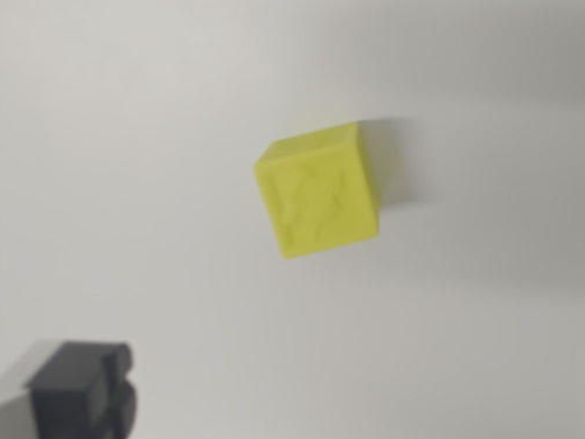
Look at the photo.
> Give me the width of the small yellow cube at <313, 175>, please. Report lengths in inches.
About 2.2 inches
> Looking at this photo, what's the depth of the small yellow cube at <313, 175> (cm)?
About 30.0 centimetres
